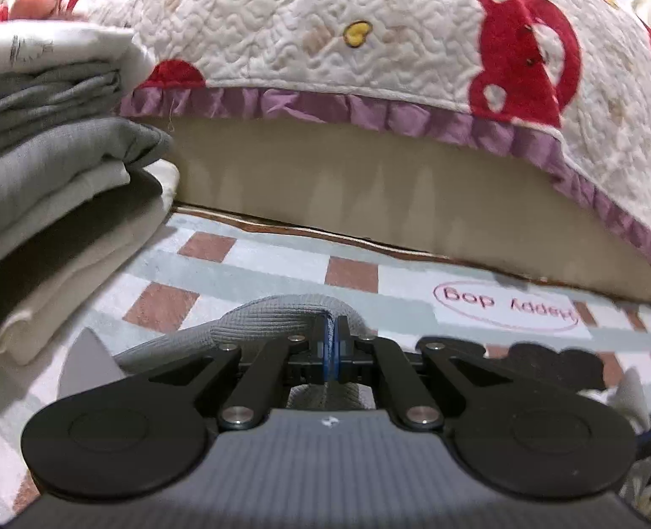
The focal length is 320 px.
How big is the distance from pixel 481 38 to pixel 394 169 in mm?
234

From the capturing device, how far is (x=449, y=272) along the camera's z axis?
46.0 centimetres

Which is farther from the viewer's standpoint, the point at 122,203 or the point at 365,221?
the point at 365,221

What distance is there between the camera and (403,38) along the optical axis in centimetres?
31.9

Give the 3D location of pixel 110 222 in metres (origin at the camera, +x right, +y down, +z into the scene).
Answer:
(-0.258, -0.047, 0.312)

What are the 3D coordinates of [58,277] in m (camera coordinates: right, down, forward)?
(-0.268, 0.017, 0.233)

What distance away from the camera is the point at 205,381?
0.241ft

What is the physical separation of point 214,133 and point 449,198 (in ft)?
1.23

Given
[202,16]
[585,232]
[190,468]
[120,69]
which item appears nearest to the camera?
[190,468]

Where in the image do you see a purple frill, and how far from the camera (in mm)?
(367,111), 382 mm

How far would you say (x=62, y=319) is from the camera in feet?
0.80

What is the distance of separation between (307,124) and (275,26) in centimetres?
15.3

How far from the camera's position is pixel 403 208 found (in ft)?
1.52

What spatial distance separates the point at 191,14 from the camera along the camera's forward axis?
1.073ft

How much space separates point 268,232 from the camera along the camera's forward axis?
479 mm

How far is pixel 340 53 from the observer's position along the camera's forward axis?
0.34m

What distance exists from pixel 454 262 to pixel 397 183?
6.32 inches

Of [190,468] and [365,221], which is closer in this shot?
[190,468]
